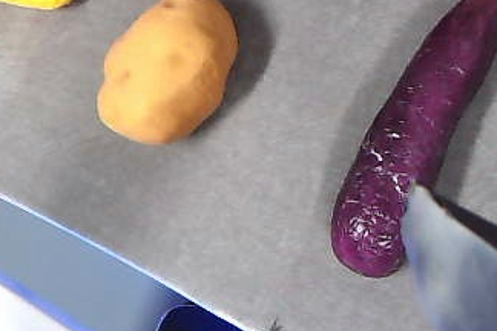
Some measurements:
Going by the picture, should the potato at x=169, y=65 be shifted left or right to make it more off-centre? -> left
If the image centre were the origin and the x-axis pointed left, would the potato at x=169, y=65's x value be positive or negative? -> positive
If the gripper pushed the eggplant at x=407, y=138 sideways away from itself, which way would the eggplant at x=407, y=138 slide, right or left, from the camera's view? -> right
If this photo were flipped upside down, would the eggplant at x=407, y=138 appear below the potato at x=169, y=65? -> no
